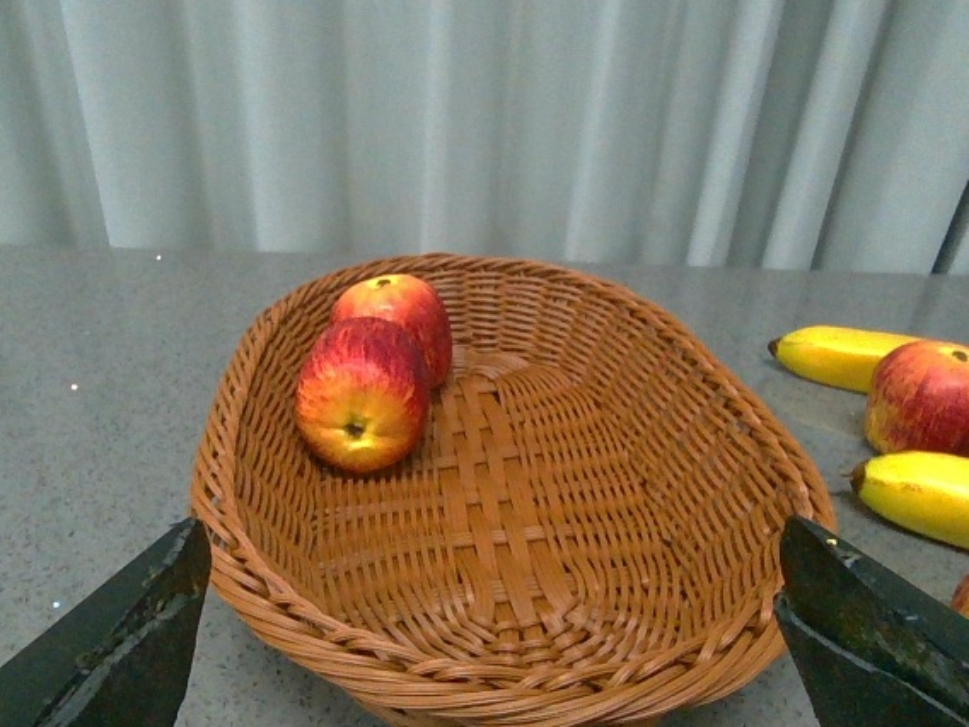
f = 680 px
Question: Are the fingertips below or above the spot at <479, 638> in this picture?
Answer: Above

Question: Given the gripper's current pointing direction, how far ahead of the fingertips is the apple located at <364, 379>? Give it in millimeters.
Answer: 193 mm

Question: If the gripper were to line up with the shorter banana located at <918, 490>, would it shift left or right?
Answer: Right

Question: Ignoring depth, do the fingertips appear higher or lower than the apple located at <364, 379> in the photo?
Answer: Lower

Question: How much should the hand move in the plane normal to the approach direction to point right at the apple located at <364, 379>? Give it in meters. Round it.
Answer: Left by 0.04 m, down by 0.08 m

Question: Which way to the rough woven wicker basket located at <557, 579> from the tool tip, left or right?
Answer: Right

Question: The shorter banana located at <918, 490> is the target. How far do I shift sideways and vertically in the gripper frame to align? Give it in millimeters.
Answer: Right by 226 mm, down by 133 mm

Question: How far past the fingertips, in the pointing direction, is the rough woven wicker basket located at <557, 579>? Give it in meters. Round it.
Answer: 0.13 m

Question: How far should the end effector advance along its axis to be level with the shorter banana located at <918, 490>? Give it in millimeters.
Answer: 173 mm

